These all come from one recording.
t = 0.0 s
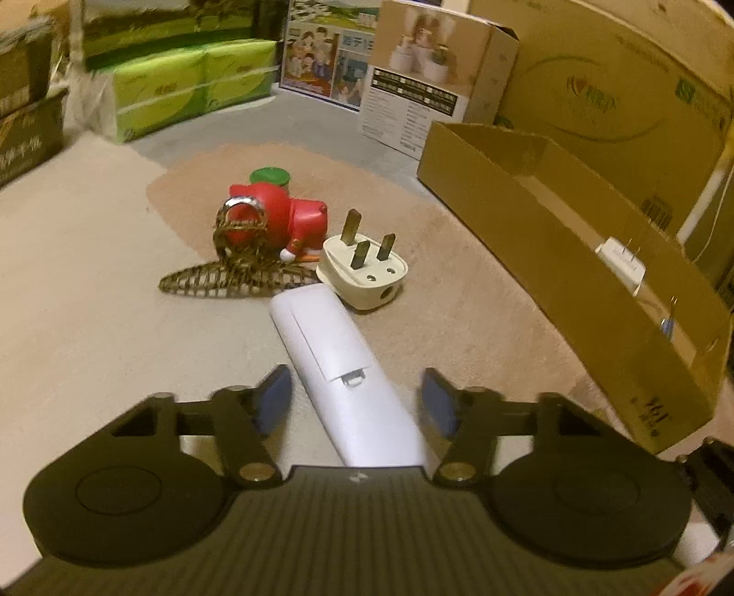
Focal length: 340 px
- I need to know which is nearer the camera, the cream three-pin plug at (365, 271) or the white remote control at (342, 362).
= white remote control
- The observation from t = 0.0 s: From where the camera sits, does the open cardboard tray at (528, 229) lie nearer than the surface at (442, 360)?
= no
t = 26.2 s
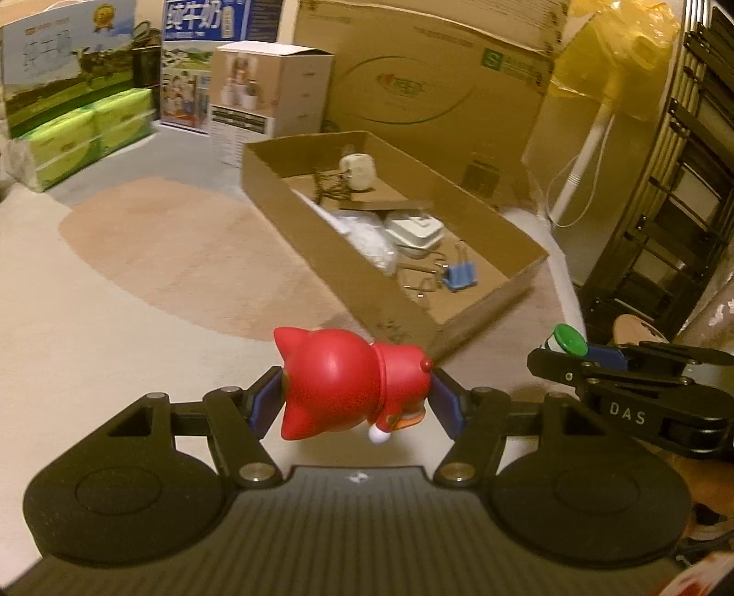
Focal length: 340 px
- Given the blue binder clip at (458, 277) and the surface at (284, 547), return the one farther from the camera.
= blue binder clip at (458, 277)
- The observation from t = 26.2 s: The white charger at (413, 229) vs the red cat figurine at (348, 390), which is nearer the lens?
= red cat figurine
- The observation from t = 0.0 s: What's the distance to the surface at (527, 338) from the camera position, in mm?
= 213
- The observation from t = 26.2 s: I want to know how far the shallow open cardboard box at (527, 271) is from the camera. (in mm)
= 316
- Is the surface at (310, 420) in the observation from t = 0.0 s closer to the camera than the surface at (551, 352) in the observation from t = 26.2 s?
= yes
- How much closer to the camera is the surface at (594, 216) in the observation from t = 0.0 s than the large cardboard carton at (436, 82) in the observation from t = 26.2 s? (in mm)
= 71
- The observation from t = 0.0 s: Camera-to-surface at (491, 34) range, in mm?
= 245
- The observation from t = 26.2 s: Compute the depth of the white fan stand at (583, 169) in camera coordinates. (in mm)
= 769
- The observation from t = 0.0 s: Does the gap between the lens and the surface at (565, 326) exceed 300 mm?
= no
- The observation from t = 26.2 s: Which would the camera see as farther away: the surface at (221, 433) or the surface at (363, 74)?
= surface at (363, 74)
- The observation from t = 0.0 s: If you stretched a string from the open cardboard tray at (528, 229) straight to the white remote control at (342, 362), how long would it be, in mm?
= 170
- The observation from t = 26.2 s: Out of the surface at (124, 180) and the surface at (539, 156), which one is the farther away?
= surface at (539, 156)
